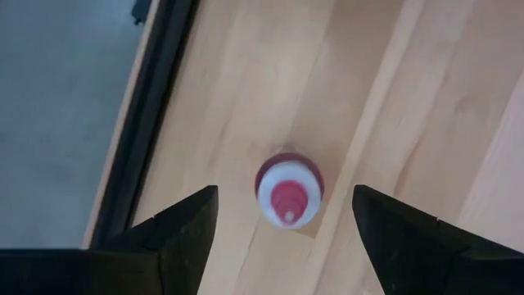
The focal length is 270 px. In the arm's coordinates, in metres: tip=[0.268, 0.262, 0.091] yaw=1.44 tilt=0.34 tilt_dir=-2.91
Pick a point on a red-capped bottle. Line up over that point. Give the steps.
Red-capped bottle: pixel (288, 191)
Going straight down, the gripper lands at: (288, 196)
Gap right in the image ≈ 0.000 m
Gap up in the image ≈ 0.003 m
Image right, in the arm's axes = (cos(yaw), sin(yaw)) = (cos(1.44), sin(1.44)) = (0.130, 0.991)
Image up, in the arm's axes = (-sin(yaw), cos(yaw)) = (-0.991, 0.130)
Move = gap right * image right + gap up * image up = 0.000 * (0.130, 0.991) + 0.003 * (-0.991, 0.130) = (-0.003, 0.000) m
Goal = tip + move = (0.268, 0.262) + (-0.003, 0.000) = (0.265, 0.262) m
Length of the move = sqrt((-0.003)^2 + 0.000^2) = 0.003 m
Already lined up (within 0.02 m)? 0.003 < 0.02, so yes
